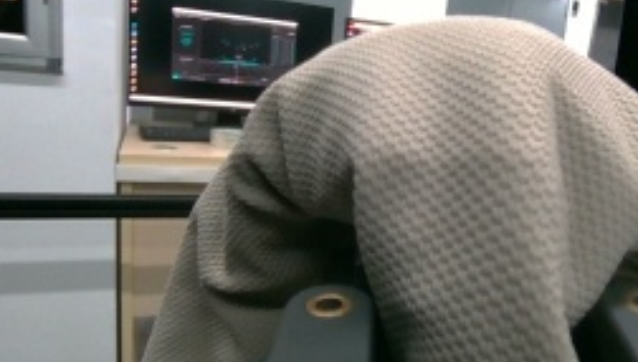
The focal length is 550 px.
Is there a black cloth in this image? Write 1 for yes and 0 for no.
0
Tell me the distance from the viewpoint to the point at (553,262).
~6cm.
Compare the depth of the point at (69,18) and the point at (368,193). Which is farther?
The point at (69,18).
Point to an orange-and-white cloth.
I can't answer that: there isn't an orange-and-white cloth in the photo.
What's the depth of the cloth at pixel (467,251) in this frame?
~7cm.
